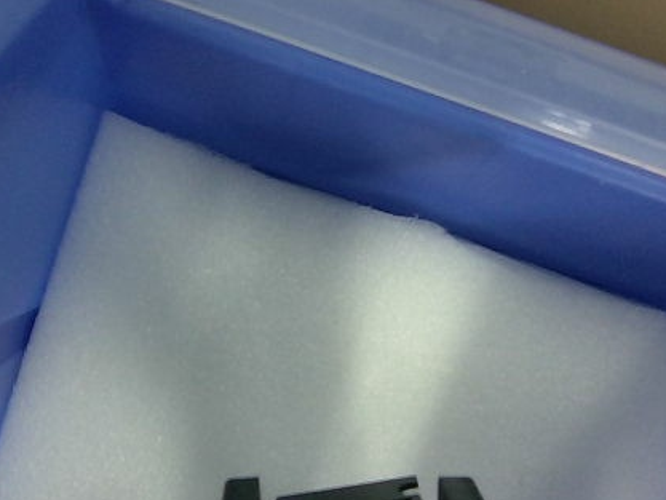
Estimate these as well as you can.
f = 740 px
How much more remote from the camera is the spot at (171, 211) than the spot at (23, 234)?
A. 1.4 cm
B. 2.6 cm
B
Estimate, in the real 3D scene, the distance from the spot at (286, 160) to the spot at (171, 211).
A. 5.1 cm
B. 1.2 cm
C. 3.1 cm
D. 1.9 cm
C
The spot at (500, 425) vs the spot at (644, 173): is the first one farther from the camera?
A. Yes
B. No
A
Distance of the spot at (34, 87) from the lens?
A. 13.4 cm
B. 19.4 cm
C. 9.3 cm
A
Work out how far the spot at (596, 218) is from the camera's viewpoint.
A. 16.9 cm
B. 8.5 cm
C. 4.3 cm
A
